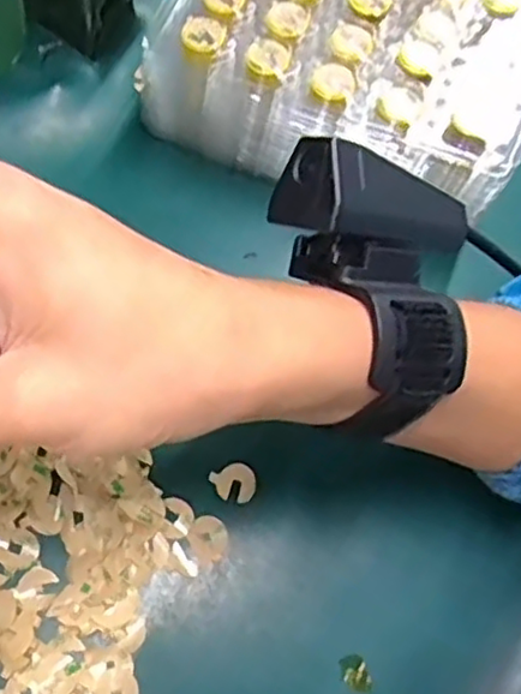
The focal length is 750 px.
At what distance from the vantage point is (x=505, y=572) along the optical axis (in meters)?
0.324

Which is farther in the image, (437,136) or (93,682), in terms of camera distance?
(437,136)

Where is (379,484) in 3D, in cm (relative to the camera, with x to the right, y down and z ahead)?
(5.1, 6.1, 33.5)

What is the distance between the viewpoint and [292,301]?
240 mm

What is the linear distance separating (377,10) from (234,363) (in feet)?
0.744

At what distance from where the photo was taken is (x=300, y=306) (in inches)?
9.42

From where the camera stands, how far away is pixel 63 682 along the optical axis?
10.85 inches

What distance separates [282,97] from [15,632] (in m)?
0.258

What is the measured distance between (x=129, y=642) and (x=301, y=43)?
274 mm

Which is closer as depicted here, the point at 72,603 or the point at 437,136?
the point at 72,603

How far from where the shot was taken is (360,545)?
0.323 m

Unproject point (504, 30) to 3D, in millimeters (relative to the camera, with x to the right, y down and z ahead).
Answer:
(106, -138, 376)

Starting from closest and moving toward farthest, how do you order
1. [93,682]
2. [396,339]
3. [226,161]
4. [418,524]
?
1. [396,339]
2. [93,682]
3. [418,524]
4. [226,161]

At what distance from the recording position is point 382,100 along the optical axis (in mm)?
355

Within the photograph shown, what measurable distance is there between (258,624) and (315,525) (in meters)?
0.049

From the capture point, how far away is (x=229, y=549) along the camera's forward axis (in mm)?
311

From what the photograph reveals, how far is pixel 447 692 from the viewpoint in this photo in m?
0.296

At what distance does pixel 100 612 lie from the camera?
28.8 centimetres

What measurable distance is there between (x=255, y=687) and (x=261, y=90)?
257 millimetres

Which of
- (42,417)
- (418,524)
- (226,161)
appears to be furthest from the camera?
(226,161)

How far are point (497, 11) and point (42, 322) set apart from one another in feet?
0.920

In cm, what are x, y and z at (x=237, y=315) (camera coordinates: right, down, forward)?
(-0.8, -0.9, 22.7)

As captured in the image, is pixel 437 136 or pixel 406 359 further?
pixel 437 136
